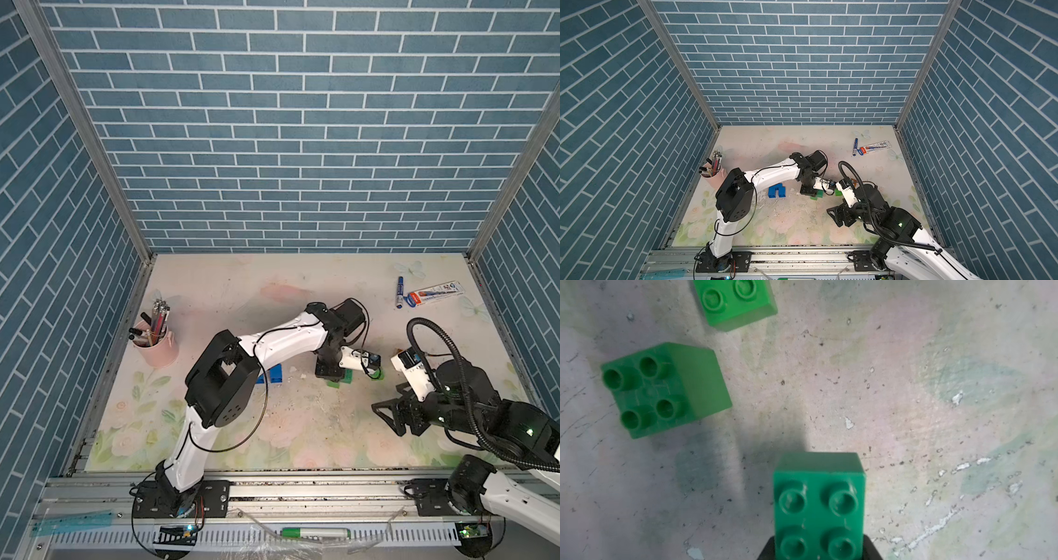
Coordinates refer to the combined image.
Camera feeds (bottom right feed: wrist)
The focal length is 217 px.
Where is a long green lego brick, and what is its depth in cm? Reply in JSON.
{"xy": [819, 520], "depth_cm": 7.2}
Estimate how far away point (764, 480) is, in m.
0.135
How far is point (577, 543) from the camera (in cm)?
15.0
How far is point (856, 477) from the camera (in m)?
0.071
